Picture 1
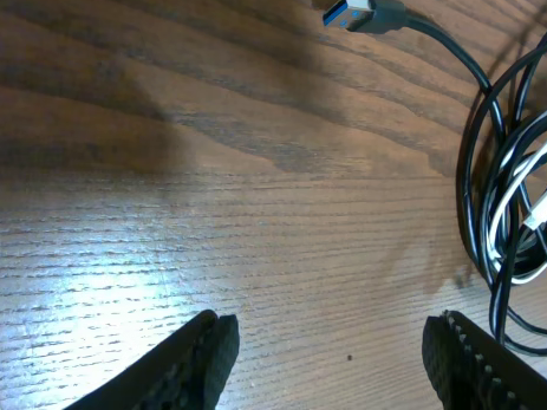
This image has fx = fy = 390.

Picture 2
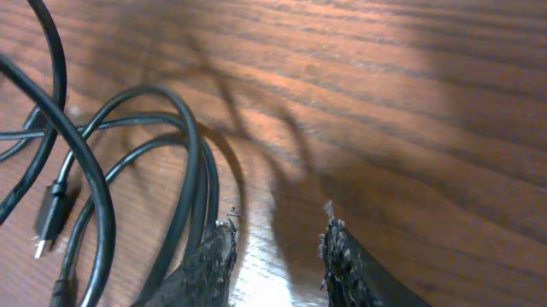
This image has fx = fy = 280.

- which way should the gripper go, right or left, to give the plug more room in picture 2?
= right
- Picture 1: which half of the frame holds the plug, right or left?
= right
